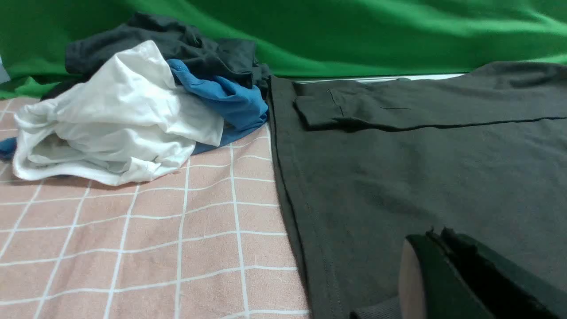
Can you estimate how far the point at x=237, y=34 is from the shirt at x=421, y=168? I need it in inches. About 13.4 in.
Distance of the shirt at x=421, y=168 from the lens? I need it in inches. Maybe 16.7 in.
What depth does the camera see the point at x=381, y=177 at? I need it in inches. Depth: 16.4 in.
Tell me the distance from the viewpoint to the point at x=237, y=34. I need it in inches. 23.6 in or so.
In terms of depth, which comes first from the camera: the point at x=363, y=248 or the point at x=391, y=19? The point at x=363, y=248, I think.
